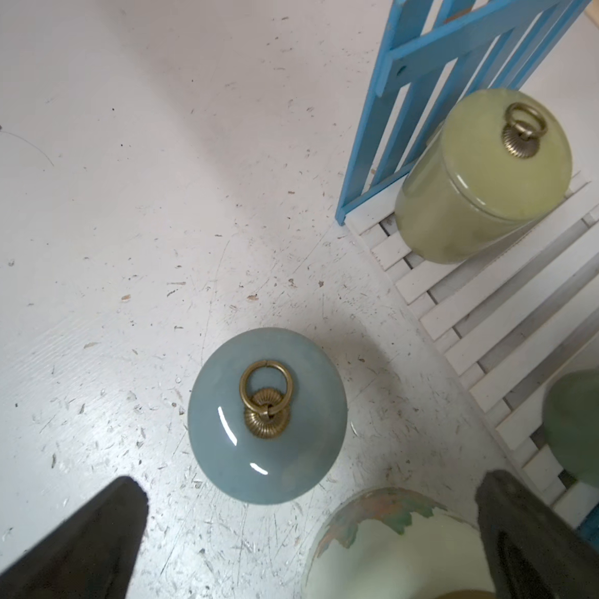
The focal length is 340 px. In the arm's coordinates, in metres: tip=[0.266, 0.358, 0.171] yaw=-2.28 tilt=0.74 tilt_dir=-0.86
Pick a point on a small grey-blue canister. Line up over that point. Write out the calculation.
Small grey-blue canister: at (267, 420)
Spot straight below the gripper: (288, 456)
Error right in the picture ≈ -0.009 m
Error up in the picture ≈ 0.016 m
Picture right, in the arm's axes = (cos(yaw), sin(yaw)) = (cos(-2.28), sin(-2.28)) = (-0.651, -0.759)
Picture up, in the arm's axes = (-sin(yaw), cos(yaw)) = (0.759, -0.651)
Move = error right × picture right + error up × picture up = -0.009 × (-0.651, -0.759) + 0.016 × (0.759, -0.651) = (0.018, -0.004) m
Goal = tip + move = (0.266, 0.358) + (0.018, -0.004) = (0.284, 0.354) m
Length of the move = √(0.018² + (-0.004)²) = 0.018 m
Already lined up (within 0.02 m)? 0.018 < 0.02, so yes
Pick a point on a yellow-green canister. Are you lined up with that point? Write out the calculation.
Yellow-green canister: at (482, 175)
Spot straight below the gripper: (288, 456)
Error right in the picture ≈ 0.103 m
Error up in the picture ≈ 0.135 m
Picture right, in the arm's axes = (cos(yaw), sin(yaw)) = (cos(-2.28), sin(-2.28)) = (-0.651, -0.759)
Picture up, in the arm's axes = (-sin(yaw), cos(yaw)) = (0.759, -0.651)
Move = error right × picture right + error up × picture up = 0.103 × (-0.651, -0.759) + 0.135 × (0.759, -0.651) = (0.035, -0.166) m
Goal = tip + move = (0.266, 0.358) + (0.035, -0.166) = (0.301, 0.192) m
Length of the move = √(0.035² + (-0.166)²) = 0.170 m
Lined up (within 0.02 m)? 0.170 ≥ 0.02, so no
